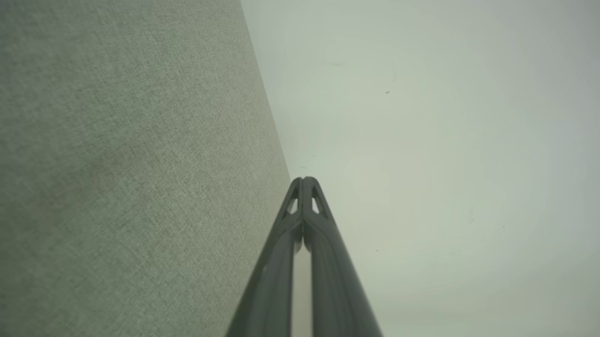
How much distance separates the camera from the surface at (116, 247) in inches? Roughly is fine.
5
From this vantage point, how far off is the surface at (78, 24) in inches? Roughly is fine.
5
Does the surface at (139, 265) lie farther from the camera than the surface at (179, 230)? Yes or no?
no
What's the distance to the surface at (78, 27) from the camera position in inches? Roughly is fine.
5
How far does the camera sit from the surface at (104, 81) in inches? Roughly is fine.
5
